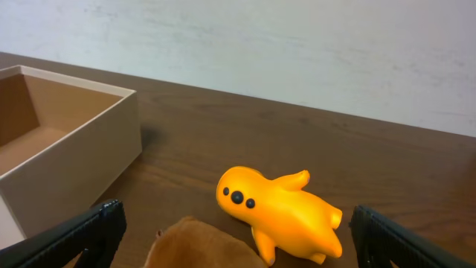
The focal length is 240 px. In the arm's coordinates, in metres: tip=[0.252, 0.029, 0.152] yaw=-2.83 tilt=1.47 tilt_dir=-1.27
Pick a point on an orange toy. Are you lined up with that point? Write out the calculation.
Orange toy: at (291, 218)
Where the gripper would land if lowered vertically: below the picture
Offset right in the picture ≈ 0.063 m
Offset up in the picture ≈ 0.097 m
Picture right, in the arm's axes = (cos(yaw), sin(yaw)) = (cos(-2.83), sin(-2.83)) = (-0.952, -0.307)
Picture up, in the arm's axes = (-sin(yaw), cos(yaw)) = (0.307, -0.952)
Move = offset right × picture right + offset up × picture up = 0.063 × (-0.952, -0.307) + 0.097 × (0.307, -0.952) = (-0.030, -0.112) m
Target = tip + move = (0.252, 0.029) + (-0.030, -0.112) = (0.222, -0.083) m
Distance to move = √((-0.030)² + (-0.112)²) = 0.116 m
Lined up (within 0.02 m)? 0.116 ≥ 0.02, so no
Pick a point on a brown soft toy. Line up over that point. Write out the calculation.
Brown soft toy: at (194, 246)
Where the gripper would land if lowered vertically: below the picture
Offset right in the picture ≈ -0.026 m
Offset up in the picture ≈ 0.058 m
Picture right, in the arm's axes = (cos(yaw), sin(yaw)) = (cos(-2.83), sin(-2.83)) = (-0.952, -0.307)
Picture up, in the arm's axes = (-sin(yaw), cos(yaw)) = (0.307, -0.952)
Move = offset right × picture right + offset up × picture up = -0.026 × (-0.952, -0.307) + 0.058 × (0.307, -0.952) = (0.043, -0.047) m
Target = tip + move = (0.252, 0.029) + (0.043, -0.047) = (0.295, -0.018) m
Distance to move = √(0.043² + (-0.047)²) = 0.064 m
Lined up before moving (within 0.02 m)? 0.064 ≥ 0.02, so no
